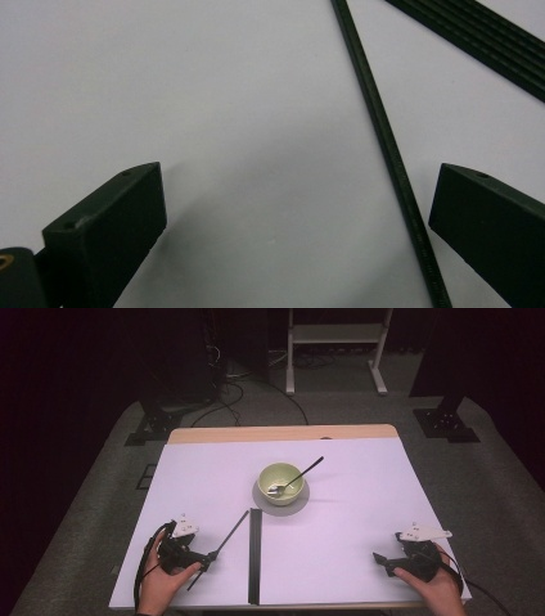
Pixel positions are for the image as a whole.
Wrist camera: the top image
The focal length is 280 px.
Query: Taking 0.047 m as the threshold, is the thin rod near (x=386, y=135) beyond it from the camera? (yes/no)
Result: Yes
